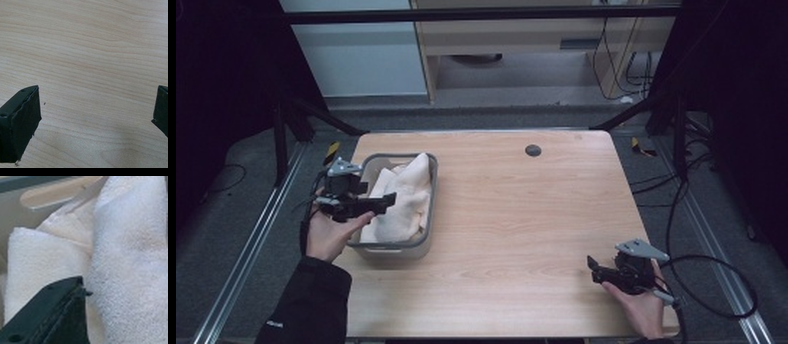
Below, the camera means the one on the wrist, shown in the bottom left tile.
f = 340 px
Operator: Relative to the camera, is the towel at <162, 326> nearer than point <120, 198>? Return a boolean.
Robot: True
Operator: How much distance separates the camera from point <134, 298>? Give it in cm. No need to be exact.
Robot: Around 17 cm.
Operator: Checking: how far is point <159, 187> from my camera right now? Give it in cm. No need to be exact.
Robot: Around 25 cm.
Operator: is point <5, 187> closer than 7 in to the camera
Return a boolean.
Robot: False
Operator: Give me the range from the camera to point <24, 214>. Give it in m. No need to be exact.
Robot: Around 0.31 m.
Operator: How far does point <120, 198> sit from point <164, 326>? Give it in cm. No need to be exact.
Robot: Around 11 cm.
